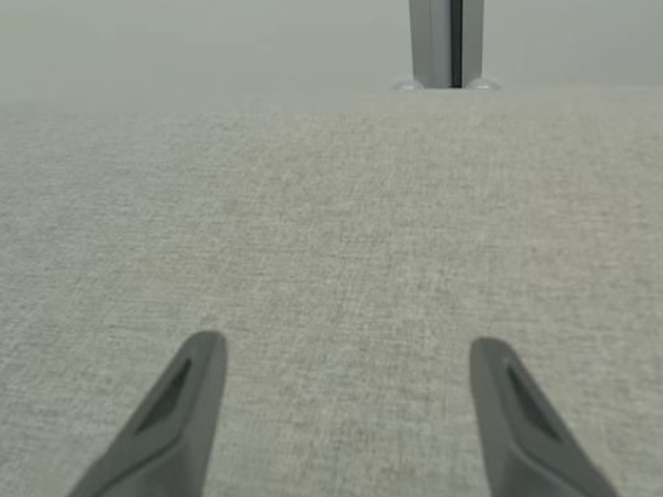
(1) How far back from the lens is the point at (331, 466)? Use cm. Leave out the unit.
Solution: 12.7
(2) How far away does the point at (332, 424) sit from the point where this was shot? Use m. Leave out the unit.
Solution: 0.135
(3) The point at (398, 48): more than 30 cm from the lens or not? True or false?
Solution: true
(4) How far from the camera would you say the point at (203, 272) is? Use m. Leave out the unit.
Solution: 0.188
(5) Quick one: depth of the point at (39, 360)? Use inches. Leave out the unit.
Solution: 6.6
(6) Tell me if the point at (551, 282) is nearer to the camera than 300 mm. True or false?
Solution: true
